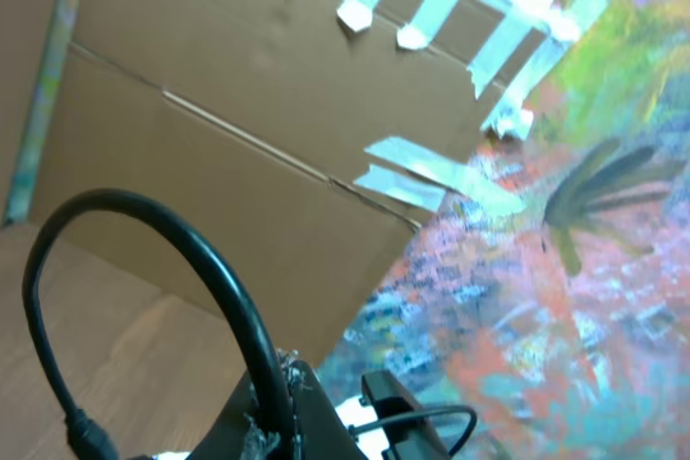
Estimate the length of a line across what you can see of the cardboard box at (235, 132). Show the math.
Real span ~ 76.7 cm
Endpoints: (71, 48), (406, 220)
Span in pixels = sqrt((406 - 71)**2 + (220 - 48)**2) = 377 px
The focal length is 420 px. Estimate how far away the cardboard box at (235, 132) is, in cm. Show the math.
Distance from the camera = focal length * real span / span in pixels = 420 * 76.7 / 377 = 85.4 cm
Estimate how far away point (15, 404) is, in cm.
64.0
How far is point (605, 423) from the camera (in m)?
1.014
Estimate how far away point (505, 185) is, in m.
0.823
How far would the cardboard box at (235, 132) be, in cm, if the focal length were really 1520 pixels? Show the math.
Distance from the camera = focal length * real span / span in pixels = 1520 * 76.7 / 377 = 309.2 cm
